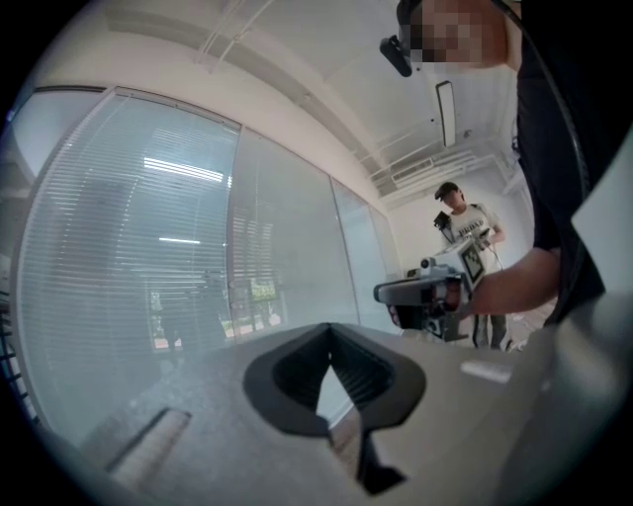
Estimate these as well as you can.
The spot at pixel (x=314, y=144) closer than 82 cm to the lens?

No

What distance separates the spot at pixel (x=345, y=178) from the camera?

196.9 cm

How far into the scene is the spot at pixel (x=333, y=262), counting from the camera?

120.6 cm

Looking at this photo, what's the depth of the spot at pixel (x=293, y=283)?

85.7 cm

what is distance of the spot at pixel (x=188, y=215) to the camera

53.2 cm

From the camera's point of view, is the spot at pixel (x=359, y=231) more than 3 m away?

No

